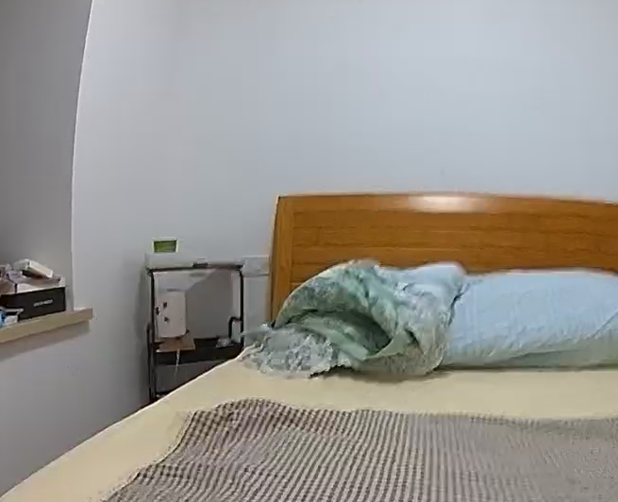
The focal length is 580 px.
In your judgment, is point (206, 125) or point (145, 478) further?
point (206, 125)

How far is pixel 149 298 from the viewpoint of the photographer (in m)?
2.425

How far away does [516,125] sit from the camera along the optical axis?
2.406 metres

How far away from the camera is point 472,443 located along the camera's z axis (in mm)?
997

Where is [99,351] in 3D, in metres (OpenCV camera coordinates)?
(-0.813, 0.343, 2.110)

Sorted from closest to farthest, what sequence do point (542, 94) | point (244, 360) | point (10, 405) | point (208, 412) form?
point (208, 412) < point (10, 405) < point (244, 360) < point (542, 94)

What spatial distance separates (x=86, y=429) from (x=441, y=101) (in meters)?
1.958

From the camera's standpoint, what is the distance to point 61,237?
6.499 ft

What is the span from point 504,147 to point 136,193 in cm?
157.7

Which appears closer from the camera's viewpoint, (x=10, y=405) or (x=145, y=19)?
(x=10, y=405)

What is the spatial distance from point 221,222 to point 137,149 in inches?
20.47

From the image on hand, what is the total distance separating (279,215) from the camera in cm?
255.8

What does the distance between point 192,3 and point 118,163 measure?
3.279 ft

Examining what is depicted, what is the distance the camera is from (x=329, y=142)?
256.5cm

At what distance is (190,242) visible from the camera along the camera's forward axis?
2.666 metres

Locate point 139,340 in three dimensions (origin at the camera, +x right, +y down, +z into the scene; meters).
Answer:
(-0.730, 0.347, 2.388)

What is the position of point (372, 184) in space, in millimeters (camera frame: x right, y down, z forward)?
(267, -292, 2528)

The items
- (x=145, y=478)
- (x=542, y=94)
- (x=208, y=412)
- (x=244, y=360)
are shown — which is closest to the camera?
(x=145, y=478)

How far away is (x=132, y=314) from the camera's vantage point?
2.355 m

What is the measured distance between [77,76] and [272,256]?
1148 mm

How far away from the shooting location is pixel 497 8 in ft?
7.974

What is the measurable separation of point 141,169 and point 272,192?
0.597m
